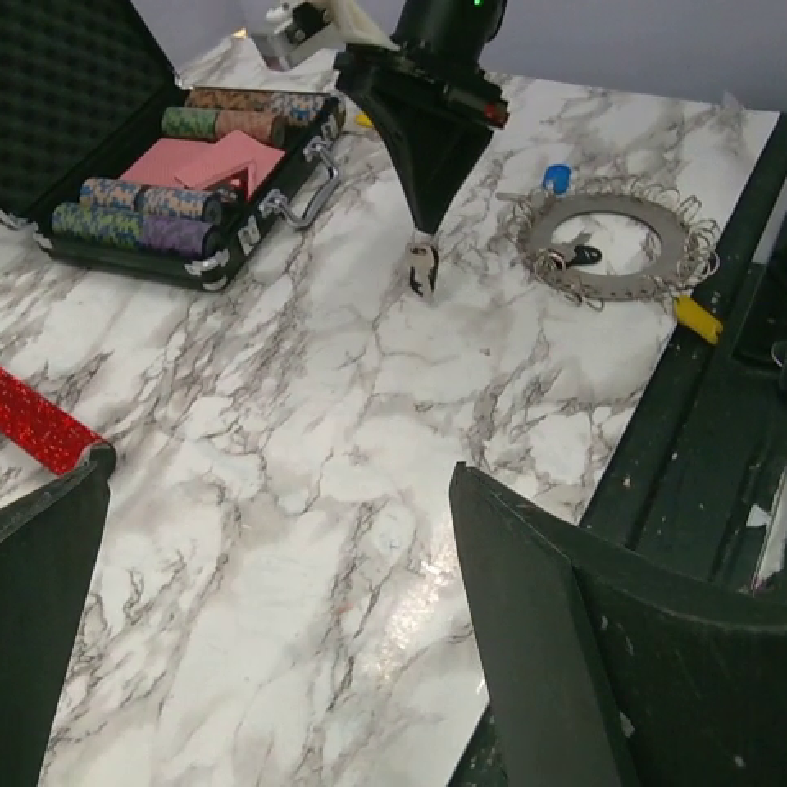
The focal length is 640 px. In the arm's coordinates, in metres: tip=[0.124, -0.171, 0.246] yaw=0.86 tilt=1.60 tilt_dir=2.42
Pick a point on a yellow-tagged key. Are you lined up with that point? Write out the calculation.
Yellow-tagged key: at (691, 315)
Spot straight below the gripper: (366, 740)
Gap right in the picture ≈ 0.257 m
Gap up in the picture ≈ 0.269 m
Picture right, in the arm's axes = (cos(yaw), sin(yaw)) = (cos(0.86), sin(0.86)) = (0.652, 0.758)
Picture up, in the arm's axes = (-sin(yaw), cos(yaw)) = (-0.758, 0.652)
Move = gap right * picture right + gap up * picture up = 0.257 * (0.652, 0.758) + 0.269 * (-0.758, 0.652) = (-0.036, 0.370) m
Target = tip + move = (0.124, -0.171) + (-0.036, 0.370) = (0.088, 0.199) m
Length of the move = sqrt((-0.036)^2 + 0.370^2) = 0.372 m
Lined up (within 0.02 m)? 0.372 >= 0.02, so no
